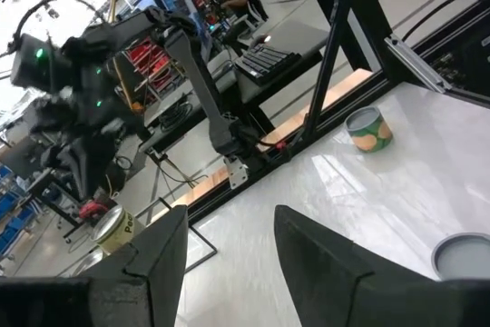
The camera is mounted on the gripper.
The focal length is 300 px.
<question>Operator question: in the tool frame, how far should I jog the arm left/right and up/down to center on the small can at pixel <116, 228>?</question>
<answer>Left by 0.136 meters, down by 0.168 meters.</answer>
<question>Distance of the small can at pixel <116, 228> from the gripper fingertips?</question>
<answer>0.341 meters.</answer>
